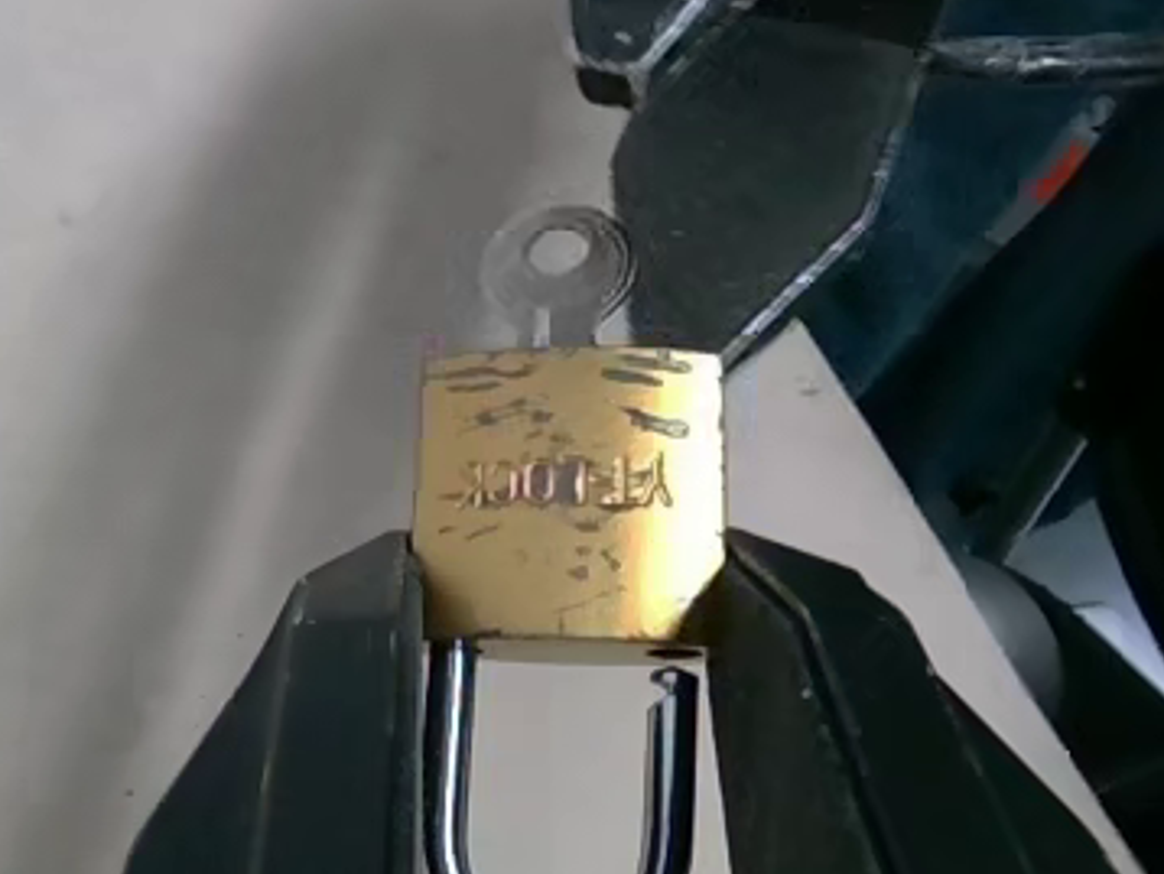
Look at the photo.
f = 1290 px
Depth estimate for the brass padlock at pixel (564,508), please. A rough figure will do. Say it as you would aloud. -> Four inches
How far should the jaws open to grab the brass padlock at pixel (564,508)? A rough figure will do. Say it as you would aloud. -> One inch
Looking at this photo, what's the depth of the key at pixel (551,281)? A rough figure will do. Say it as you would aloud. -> Four inches
